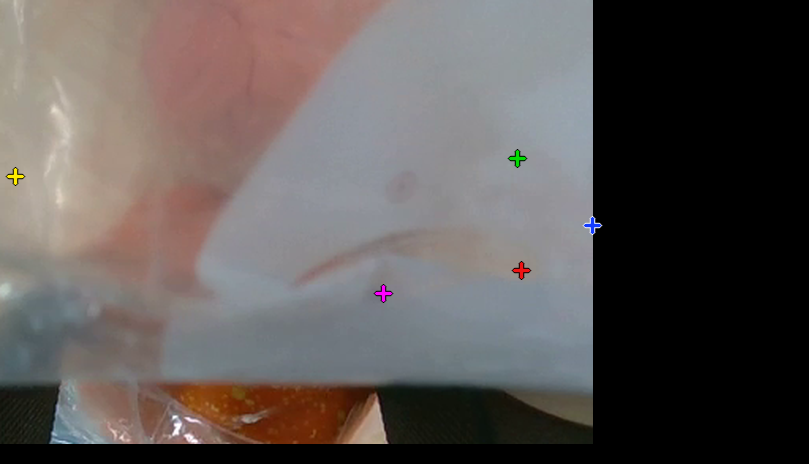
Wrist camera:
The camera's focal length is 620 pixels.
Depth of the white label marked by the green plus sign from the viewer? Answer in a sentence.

The white label marked by the green plus sign is at a depth of 0.169 m.

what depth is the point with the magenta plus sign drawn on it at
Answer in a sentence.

Seen from the camera, the point with the magenta plus sign drawn on it lies at a depth of 0.181 m.

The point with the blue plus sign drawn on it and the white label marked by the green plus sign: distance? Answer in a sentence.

The real-world distance between the point with the blue plus sign drawn on it and the white label marked by the green plus sign is approximately 0.028 m.

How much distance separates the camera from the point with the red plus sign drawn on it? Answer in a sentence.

The point with the red plus sign drawn on it has a depth from the camera of 0.178 m.

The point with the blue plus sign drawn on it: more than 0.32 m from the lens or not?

nope

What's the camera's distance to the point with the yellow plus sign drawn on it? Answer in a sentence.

The distance from the camera to the point with the yellow plus sign drawn on it is 0.180 m.

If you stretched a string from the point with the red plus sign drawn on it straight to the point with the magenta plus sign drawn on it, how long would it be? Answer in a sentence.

The real-world distance between the point with the red plus sign drawn on it and the point with the magenta plus sign drawn on it is approximately 0.038 m.

